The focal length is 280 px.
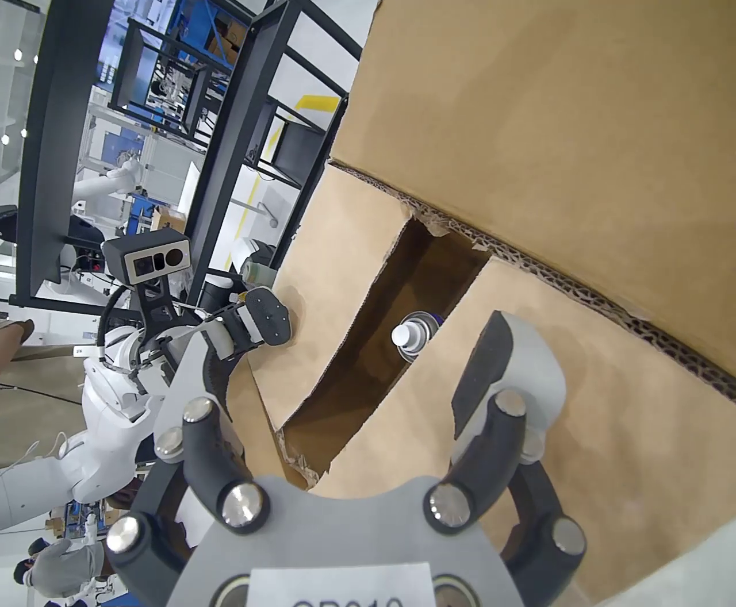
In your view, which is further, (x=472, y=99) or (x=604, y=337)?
(x=472, y=99)

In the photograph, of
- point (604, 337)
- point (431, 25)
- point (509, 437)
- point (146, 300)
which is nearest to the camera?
point (509, 437)

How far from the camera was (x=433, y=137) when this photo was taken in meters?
0.149

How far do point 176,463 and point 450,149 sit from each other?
0.170 m

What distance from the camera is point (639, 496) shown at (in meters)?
0.078

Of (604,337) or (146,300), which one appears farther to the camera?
(146,300)

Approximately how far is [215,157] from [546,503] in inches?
36.22

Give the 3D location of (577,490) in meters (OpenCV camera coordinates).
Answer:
(0.076, 0.064, 0.092)

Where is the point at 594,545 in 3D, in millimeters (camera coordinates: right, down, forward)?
(78, 79, 84)

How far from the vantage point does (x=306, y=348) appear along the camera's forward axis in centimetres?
25.6

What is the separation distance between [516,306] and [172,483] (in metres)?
0.133

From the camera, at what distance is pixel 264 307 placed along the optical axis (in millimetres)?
260

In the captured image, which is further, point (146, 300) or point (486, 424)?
point (146, 300)

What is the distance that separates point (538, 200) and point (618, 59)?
0.174 feet

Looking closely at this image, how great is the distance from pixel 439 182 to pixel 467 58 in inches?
2.44

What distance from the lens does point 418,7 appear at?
15.7 cm

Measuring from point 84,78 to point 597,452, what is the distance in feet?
3.105

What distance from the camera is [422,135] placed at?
156mm

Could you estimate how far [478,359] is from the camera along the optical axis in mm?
92

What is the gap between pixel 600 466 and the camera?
0.288 feet

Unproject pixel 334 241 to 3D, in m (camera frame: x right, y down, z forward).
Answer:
(-0.020, -0.048, 0.220)

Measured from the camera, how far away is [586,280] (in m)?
0.093

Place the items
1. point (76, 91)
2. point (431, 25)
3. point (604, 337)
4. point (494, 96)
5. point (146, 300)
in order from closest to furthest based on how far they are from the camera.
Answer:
point (604, 337) < point (494, 96) < point (431, 25) < point (146, 300) < point (76, 91)
